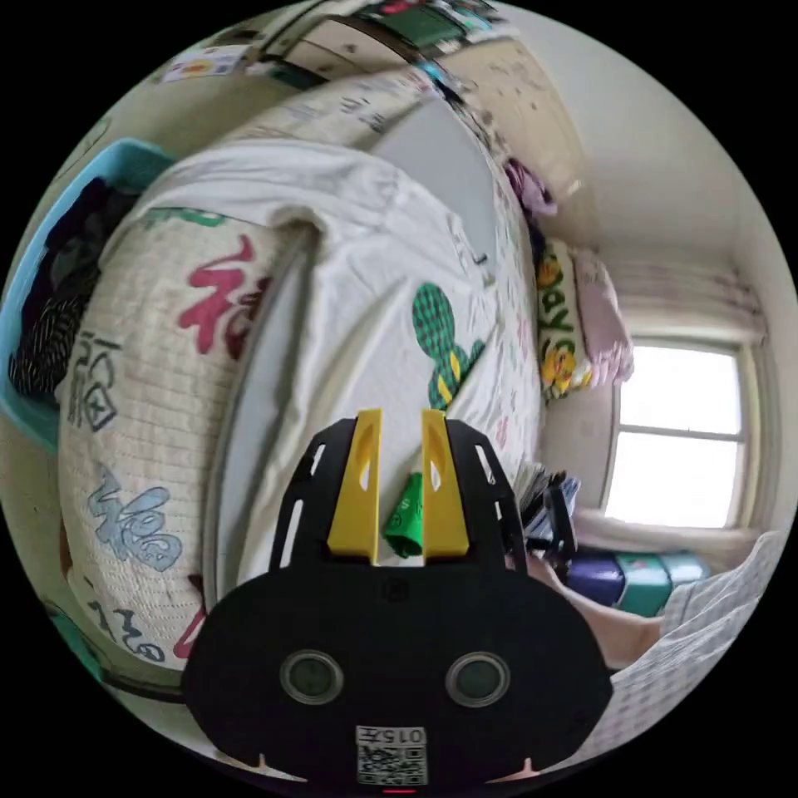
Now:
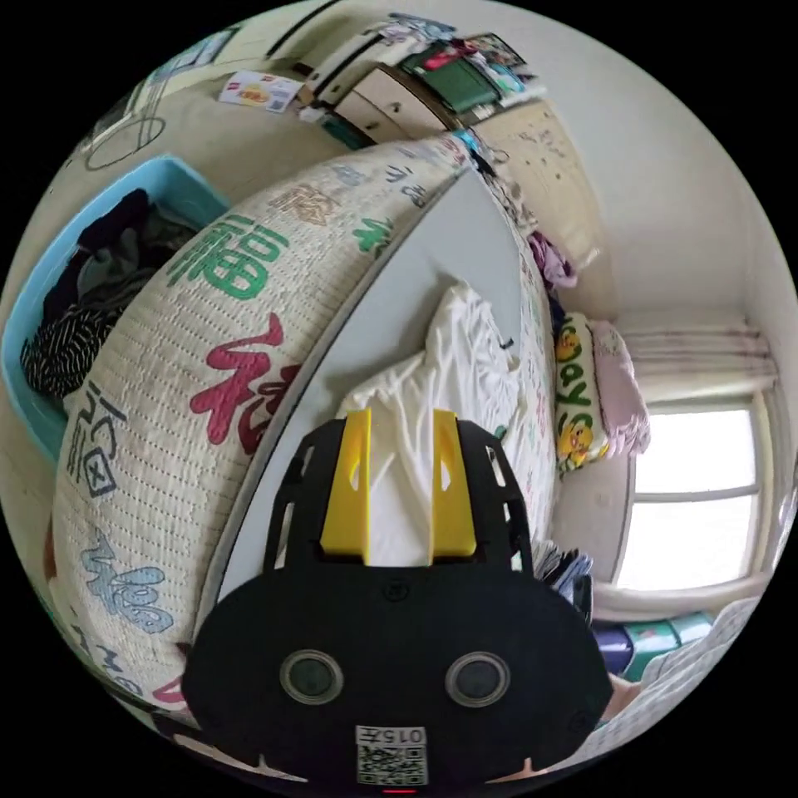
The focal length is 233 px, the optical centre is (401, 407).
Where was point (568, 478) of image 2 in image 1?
[554, 405]
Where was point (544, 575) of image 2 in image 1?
[534, 497]
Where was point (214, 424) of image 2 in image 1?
[200, 336]
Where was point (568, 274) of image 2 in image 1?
[548, 202]
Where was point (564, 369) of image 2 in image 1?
[546, 296]
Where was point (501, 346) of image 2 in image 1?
[475, 261]
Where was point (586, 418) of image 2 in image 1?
[569, 344]
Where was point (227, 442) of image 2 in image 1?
[214, 351]
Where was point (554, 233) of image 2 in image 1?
[532, 162]
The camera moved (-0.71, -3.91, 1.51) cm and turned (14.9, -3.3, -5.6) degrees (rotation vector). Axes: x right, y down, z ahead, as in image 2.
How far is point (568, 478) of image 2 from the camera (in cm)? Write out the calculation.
Same point in image 1: (554, 405)
Lens distortion: too large to triangulate
Estimated depth ~ 128.3 cm
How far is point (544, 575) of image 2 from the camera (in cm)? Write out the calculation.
Same point in image 1: (534, 497)
Lens distortion: too large to triangulate
Estimated depth ~ 63.7 cm
